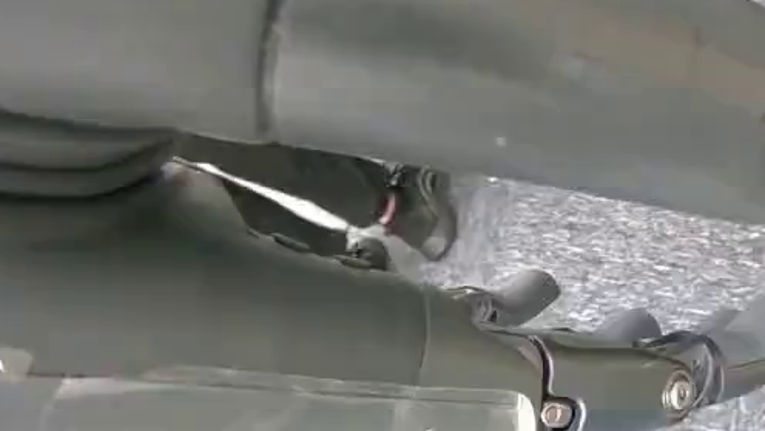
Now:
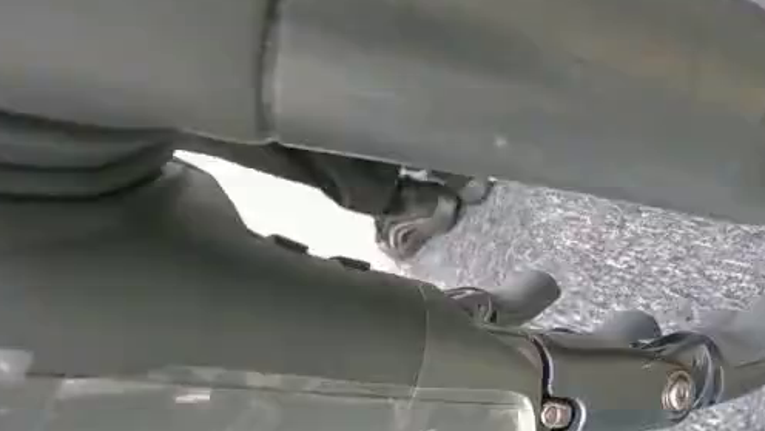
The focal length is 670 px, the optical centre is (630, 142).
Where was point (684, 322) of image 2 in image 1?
hidden
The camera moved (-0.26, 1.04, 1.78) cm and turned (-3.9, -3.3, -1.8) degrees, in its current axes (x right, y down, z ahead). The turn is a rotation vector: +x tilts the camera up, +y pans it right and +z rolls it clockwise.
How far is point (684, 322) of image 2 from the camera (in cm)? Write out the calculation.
Same point in image 1: hidden, so can't triangulate
Depth ≈ 91.2 cm
